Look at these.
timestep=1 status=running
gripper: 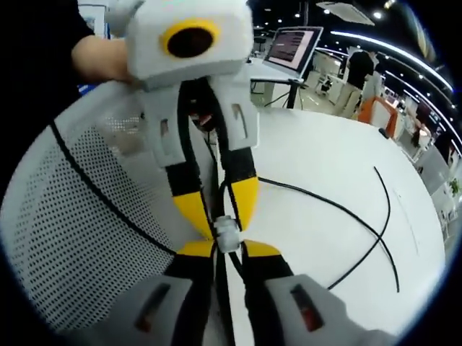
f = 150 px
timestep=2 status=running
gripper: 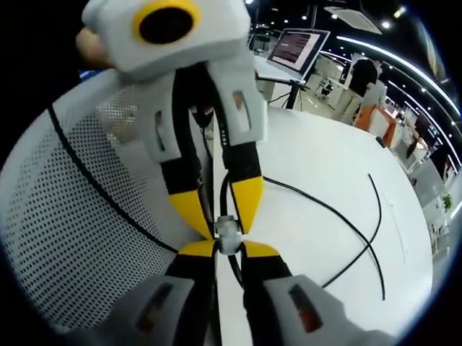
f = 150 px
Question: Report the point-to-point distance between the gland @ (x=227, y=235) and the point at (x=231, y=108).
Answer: My estimate is 91 millimetres.

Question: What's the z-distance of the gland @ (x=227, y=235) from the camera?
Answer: Its depth is about 112 millimetres.

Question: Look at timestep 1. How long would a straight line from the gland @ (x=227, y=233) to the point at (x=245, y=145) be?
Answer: About 66 millimetres apart.

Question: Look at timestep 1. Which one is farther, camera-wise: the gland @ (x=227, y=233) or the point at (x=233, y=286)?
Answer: Probably the point at (x=233, y=286).

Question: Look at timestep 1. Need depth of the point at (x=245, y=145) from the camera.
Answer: That's 104 millimetres.

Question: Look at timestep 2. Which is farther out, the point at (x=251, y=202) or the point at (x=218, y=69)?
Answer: That would be the point at (x=251, y=202).

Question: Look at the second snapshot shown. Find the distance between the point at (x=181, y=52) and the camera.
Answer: That's 55 millimetres.

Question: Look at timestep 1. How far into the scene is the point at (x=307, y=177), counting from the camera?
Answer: It's about 313 millimetres away.

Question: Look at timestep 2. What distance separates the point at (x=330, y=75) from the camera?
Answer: Roughly 3329 millimetres.

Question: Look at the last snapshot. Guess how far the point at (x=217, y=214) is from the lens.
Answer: Estimated at 245 millimetres.

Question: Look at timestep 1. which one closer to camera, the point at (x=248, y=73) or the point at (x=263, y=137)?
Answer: I'd say the point at (x=248, y=73).

